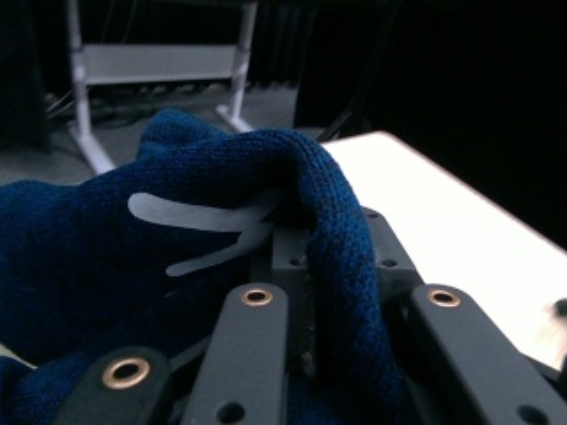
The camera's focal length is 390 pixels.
Question: Which is the far one, the spot at pixel (351, 367) or the spot at pixel (112, 254)? Answer in a sentence.
Answer: The spot at pixel (112, 254), it's more distant.

Question: In this picture, how far from the camera is the blue knit near (96, 239) in inches? Tell me briefly.
Answer: 4.9 inches, roughly.

Question: Camera-to-spot at pixel (445, 192) range in inches? Tell me briefly.
Answer: Approximately 26.5 inches.

Question: Ranking the spot at pixel (454, 316) and the spot at pixel (135, 135) by distance from the camera, which comes out farther? Answer in a sentence.
Answer: The spot at pixel (135, 135), it's more distant.

